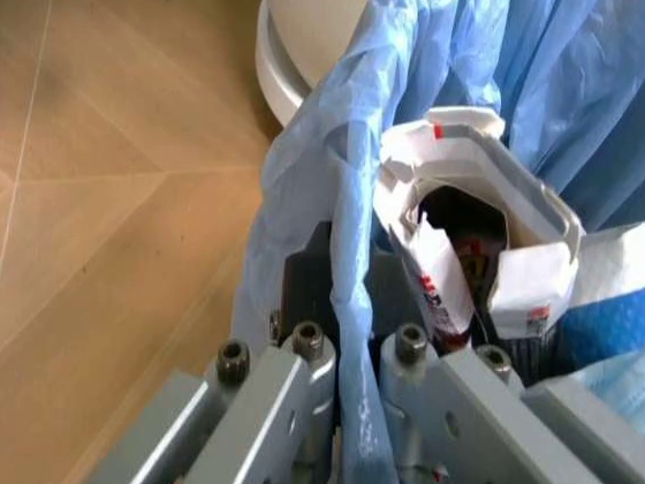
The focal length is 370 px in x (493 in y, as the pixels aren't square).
measured distance point (143,229) to point (172,277) (cm): 7
point (172,277) camera range (cm): 48
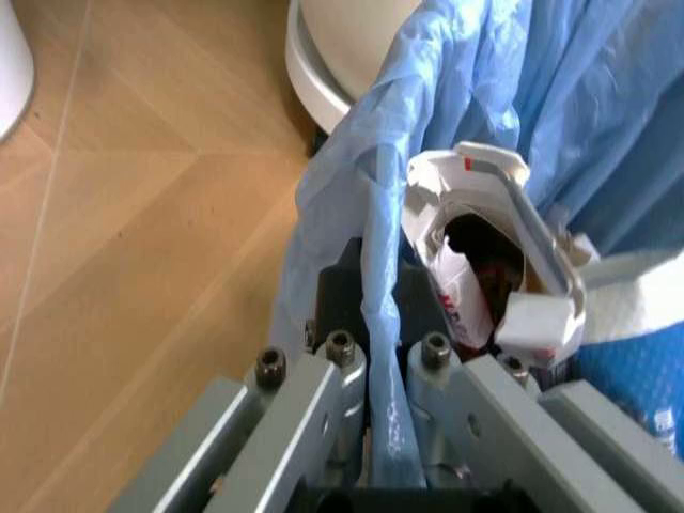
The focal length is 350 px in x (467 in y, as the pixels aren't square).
measured distance point (94,142) to point (219,279) (cm): 26
point (83,465) camera range (cm): 36
